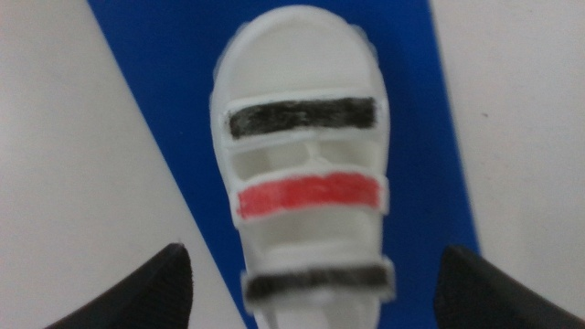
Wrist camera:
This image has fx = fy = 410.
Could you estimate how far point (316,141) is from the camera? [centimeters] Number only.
11.4
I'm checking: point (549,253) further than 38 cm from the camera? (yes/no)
no
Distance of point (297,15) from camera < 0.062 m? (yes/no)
no
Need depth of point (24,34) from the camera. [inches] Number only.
5.2
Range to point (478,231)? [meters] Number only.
0.158
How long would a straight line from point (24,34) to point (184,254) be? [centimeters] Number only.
9.0
